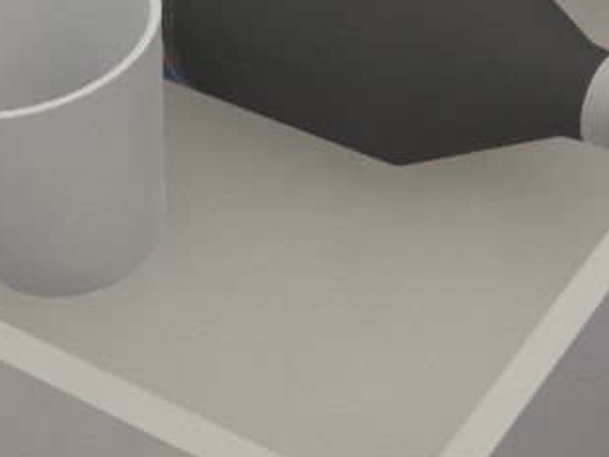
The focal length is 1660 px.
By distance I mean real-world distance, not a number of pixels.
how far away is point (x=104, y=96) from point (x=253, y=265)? The Euclidean distance from point (x=253, y=265) to point (x=104, y=96) measures 90 millimeters.
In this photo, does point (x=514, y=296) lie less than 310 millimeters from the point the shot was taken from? No.
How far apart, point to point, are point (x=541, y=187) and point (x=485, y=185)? Between point (x=541, y=187) and point (x=485, y=185), the distance is 19 millimeters.
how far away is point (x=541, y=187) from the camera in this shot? The distance between the lens and point (x=541, y=187) is 564 millimeters.
